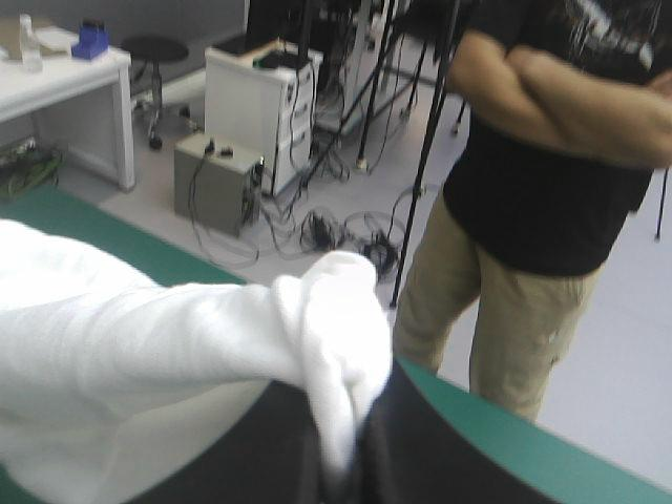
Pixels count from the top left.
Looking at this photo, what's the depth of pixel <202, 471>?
around 6.5 cm
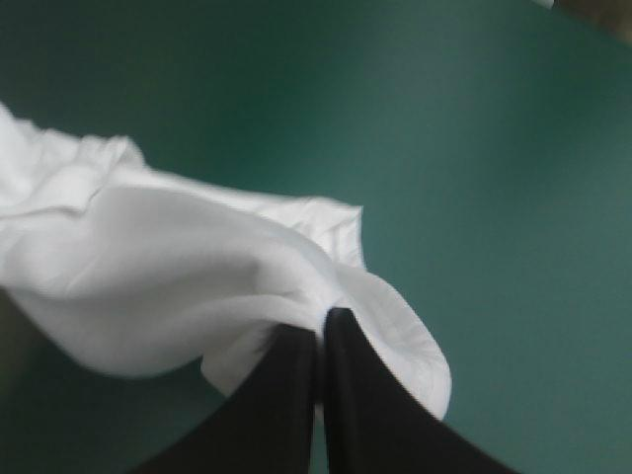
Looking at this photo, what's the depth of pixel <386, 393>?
around 8.1 cm
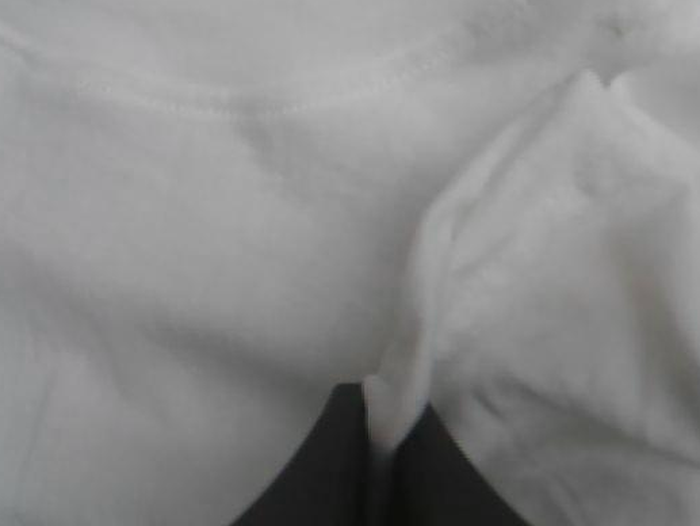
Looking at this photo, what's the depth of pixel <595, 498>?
around 12.0 cm
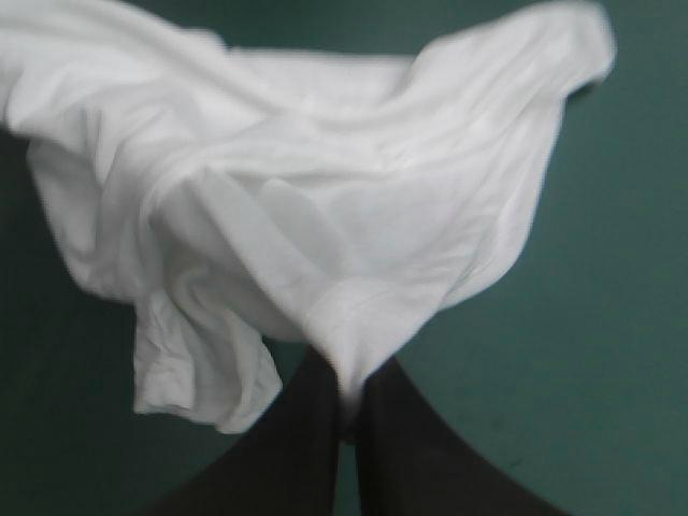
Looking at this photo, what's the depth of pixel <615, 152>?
around 34.9 cm
